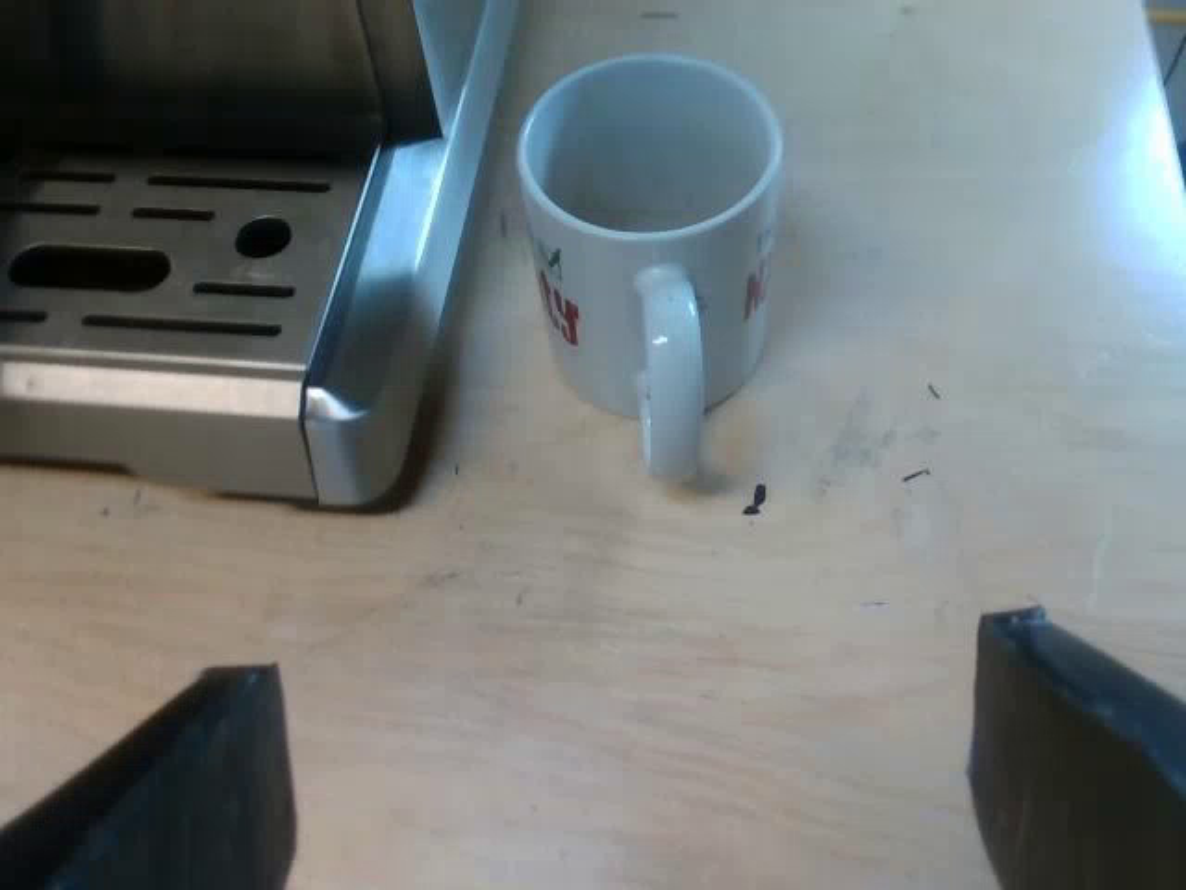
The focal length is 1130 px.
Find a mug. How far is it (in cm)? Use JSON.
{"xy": [649, 241], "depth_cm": 33.1}
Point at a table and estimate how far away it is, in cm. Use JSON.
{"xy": [556, 612], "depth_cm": 36.8}
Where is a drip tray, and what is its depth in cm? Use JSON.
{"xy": [167, 279], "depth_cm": 37.7}
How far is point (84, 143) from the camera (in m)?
0.42
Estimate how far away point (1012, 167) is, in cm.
46.5
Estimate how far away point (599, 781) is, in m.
0.34
